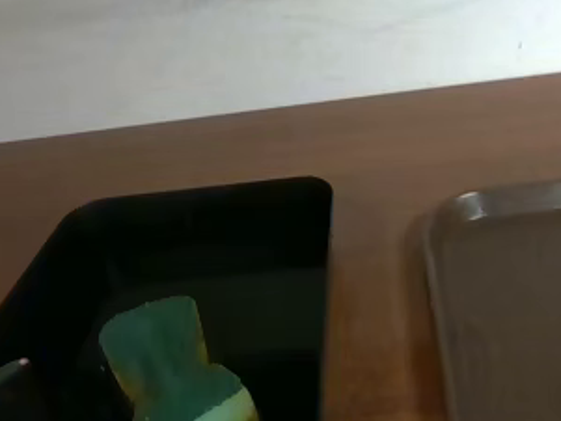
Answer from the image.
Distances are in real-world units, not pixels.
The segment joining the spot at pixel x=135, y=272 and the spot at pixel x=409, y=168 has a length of 22.1 cm.
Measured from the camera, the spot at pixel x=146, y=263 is 44.1 cm away.
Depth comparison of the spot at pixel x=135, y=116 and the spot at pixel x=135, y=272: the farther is the spot at pixel x=135, y=116.
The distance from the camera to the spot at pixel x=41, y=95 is 65.3 cm.
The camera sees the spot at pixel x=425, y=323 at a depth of 33.7 cm.
